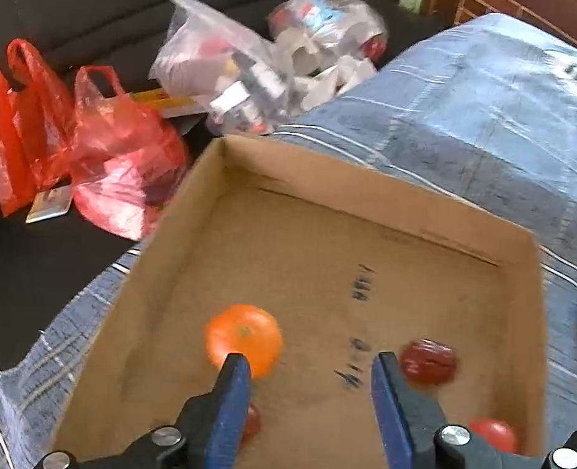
What's the camera's distance to pixel 56,12?
Options: 2874 millimetres | 1348 millimetres | 632 millimetres
=> 632 millimetres
camera to pixel 295,375 distance pls
Options: 255 millimetres | 176 millimetres
=> 176 millimetres
Ranking pixel 219,353 and pixel 370,93 by distance from the camera, which comes out farther?
Options: pixel 219,353 | pixel 370,93
=> pixel 370,93
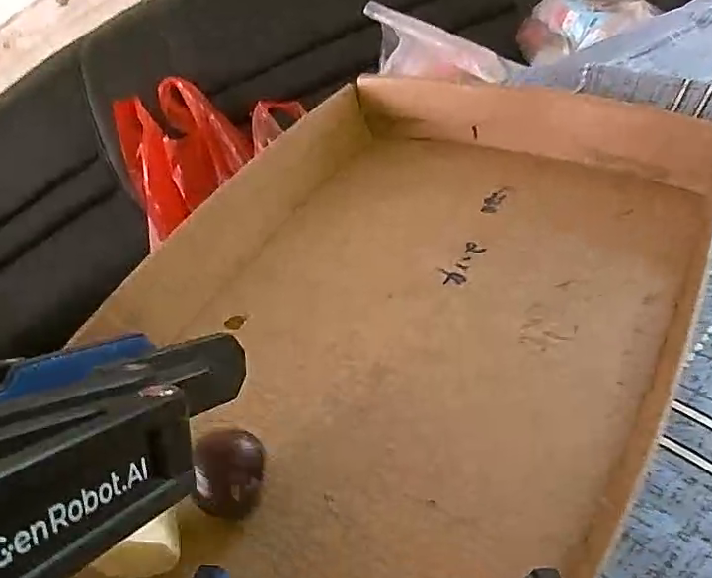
What's the camera's distance to pixel 464,558?
Options: 341 millimetres | 158 millimetres
=> 158 millimetres
camera to pixel 508,215 distance pls
Options: 265 millimetres | 148 millimetres
=> 265 millimetres
Ranking pixel 310,226 and pixel 689,47 by distance from the camera, which comes out farther?
Options: pixel 310,226 | pixel 689,47
=> pixel 689,47
